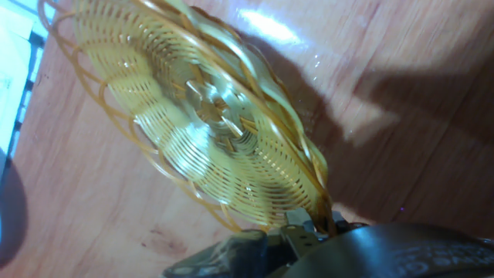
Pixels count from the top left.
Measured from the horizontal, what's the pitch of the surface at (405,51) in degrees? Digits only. 0
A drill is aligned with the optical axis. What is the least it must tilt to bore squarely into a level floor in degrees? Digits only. 18
